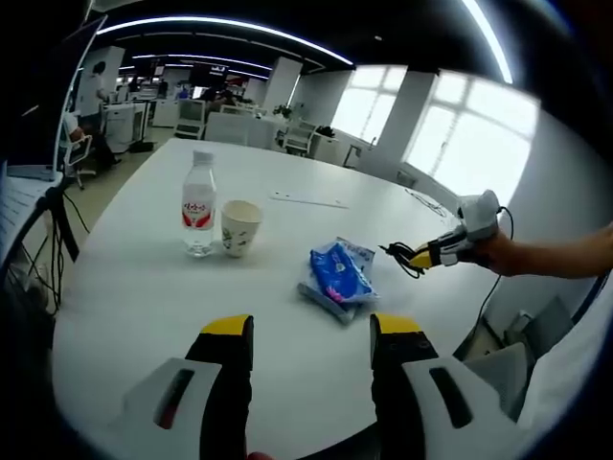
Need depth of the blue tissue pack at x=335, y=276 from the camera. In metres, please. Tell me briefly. Around 0.348 metres.
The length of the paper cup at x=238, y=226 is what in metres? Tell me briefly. close to 0.097 metres
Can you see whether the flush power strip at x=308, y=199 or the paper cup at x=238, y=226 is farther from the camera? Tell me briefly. It would be the flush power strip.
